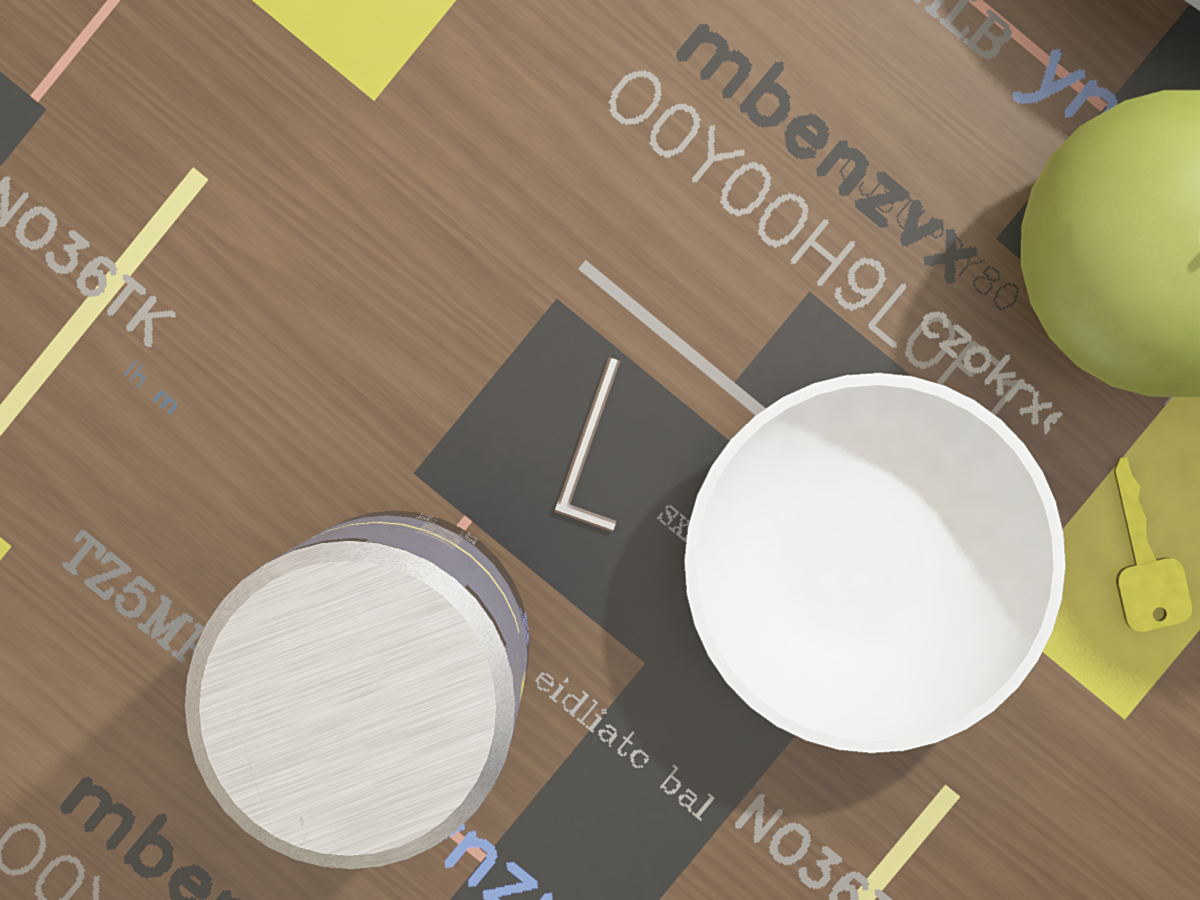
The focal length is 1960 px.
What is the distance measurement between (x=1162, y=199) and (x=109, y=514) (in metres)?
0.292

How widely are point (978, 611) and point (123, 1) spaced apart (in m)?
0.289

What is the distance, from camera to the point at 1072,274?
0.485 m

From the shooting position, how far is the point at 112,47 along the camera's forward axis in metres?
0.539

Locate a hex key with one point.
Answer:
(583, 452)

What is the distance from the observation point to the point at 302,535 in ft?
1.786

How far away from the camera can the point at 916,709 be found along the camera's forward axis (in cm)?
52.8

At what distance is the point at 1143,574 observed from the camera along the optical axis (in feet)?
1.779

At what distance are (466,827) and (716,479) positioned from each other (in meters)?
0.124

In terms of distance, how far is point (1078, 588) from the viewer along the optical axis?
1.790ft

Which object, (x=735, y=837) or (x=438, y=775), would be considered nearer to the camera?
(x=438, y=775)

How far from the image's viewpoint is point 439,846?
21.56 inches

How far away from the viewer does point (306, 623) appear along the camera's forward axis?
1.426 feet

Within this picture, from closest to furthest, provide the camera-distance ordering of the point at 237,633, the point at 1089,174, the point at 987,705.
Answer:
1. the point at 237,633
2. the point at 1089,174
3. the point at 987,705

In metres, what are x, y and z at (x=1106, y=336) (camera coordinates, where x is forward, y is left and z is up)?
(0.486, -0.126, 0.028)

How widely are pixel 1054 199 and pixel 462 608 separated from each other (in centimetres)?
18.3

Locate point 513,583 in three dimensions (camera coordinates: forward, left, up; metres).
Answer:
(0.537, 0.024, -0.037)

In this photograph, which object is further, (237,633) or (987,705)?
(987,705)
